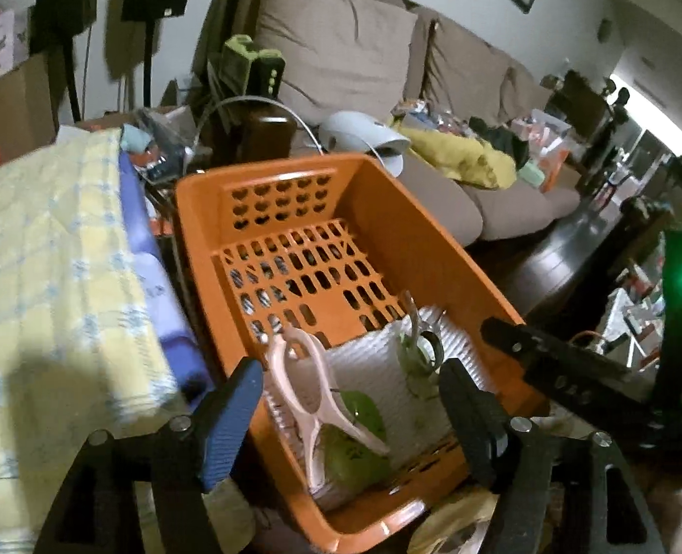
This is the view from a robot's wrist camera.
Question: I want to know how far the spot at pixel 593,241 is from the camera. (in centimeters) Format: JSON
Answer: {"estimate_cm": 208.5}

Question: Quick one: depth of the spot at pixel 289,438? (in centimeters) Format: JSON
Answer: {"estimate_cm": 19.5}

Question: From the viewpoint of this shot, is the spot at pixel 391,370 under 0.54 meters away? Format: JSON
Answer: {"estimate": true}

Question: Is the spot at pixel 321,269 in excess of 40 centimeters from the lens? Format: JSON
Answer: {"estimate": false}

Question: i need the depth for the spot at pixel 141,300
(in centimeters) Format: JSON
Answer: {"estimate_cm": 15.0}

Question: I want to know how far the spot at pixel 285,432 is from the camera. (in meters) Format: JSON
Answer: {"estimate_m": 0.197}

